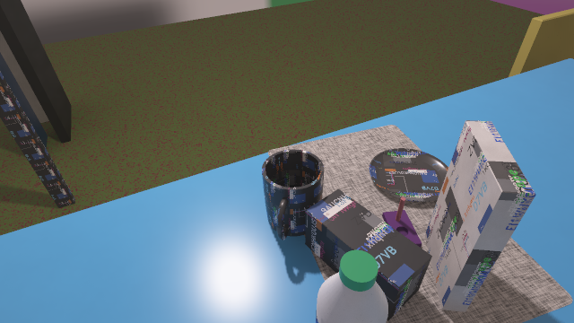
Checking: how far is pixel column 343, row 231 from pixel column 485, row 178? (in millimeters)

~177 mm

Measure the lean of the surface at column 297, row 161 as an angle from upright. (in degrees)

~0°

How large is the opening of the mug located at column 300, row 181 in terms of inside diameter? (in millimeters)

~82 mm

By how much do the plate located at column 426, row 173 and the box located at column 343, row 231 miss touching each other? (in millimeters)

~108 mm

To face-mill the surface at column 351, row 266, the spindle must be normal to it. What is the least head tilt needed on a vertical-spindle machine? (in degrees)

~0°

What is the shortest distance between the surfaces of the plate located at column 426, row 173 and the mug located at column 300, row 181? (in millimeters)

~114 mm

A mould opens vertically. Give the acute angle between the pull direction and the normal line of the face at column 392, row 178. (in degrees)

~0°

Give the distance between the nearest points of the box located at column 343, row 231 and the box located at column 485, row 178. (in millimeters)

~24 mm

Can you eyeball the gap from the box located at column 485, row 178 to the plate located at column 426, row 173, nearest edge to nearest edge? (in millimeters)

~61 mm

